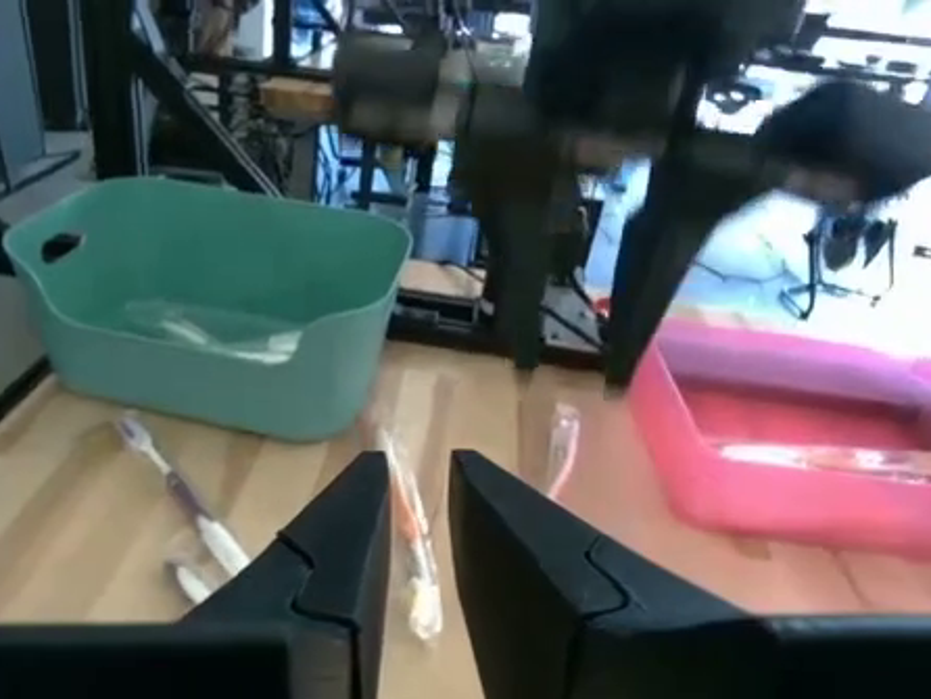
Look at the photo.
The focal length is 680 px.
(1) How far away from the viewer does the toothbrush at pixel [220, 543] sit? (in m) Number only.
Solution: 0.404
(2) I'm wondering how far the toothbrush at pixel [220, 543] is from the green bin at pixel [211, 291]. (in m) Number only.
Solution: 0.284
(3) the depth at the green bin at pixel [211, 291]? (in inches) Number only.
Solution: 24.4
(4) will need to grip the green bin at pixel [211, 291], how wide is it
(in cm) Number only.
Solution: 25.4
